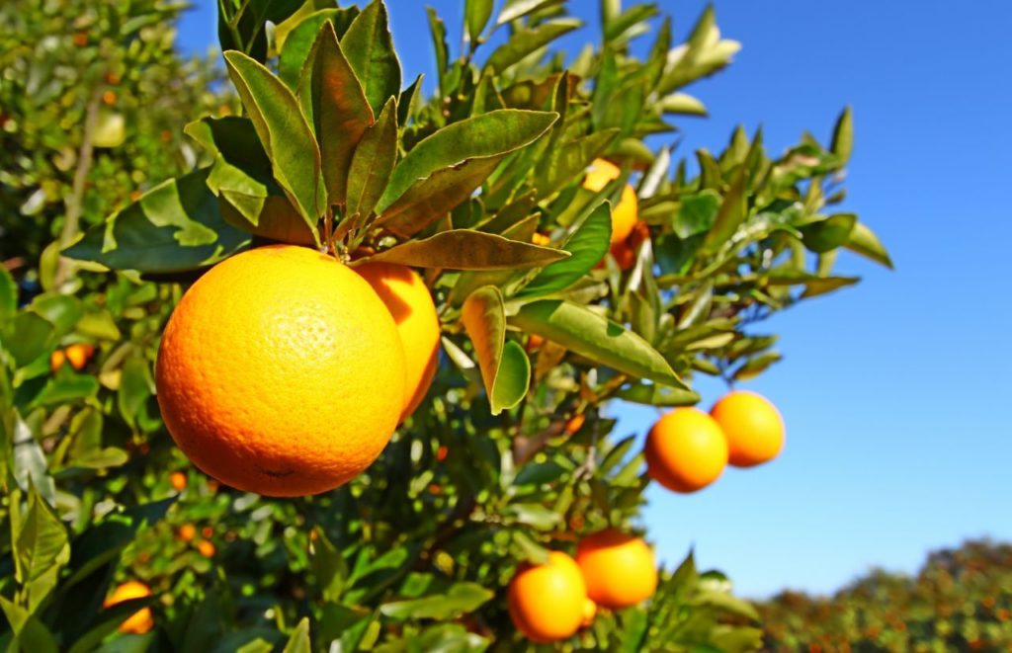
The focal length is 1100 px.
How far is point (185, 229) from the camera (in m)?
0.412
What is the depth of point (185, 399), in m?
0.345
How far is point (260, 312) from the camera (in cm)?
34.2
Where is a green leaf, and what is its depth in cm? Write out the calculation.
Position in the image: (468, 252)
Endpoints: (362, 260), (567, 254)
Apparent size = √((567 − 362)² + (260 − 254)²) = 205 px
Actual size ≈ 6.8 cm
Depth = focal length × actual size ÷ apparent size = 1100 × 6.8 ÷ 205 = 36.5 cm
